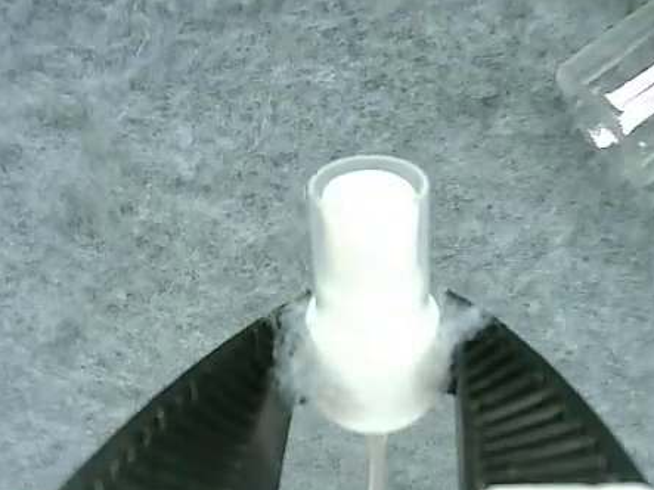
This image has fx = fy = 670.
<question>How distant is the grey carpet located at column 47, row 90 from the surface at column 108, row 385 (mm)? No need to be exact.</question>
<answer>around 102mm</answer>
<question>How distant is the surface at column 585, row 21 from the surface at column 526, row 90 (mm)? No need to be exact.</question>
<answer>around 26mm</answer>
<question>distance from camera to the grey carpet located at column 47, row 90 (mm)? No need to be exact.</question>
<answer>around 202mm</answer>
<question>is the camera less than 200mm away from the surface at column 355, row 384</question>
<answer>yes</answer>
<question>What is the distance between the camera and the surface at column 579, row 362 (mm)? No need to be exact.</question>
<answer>around 234mm</answer>
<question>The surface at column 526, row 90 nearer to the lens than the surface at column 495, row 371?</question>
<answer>no</answer>
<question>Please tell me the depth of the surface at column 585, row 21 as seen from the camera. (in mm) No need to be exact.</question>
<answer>around 196mm</answer>
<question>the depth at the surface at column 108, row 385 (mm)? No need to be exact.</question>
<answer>around 236mm</answer>
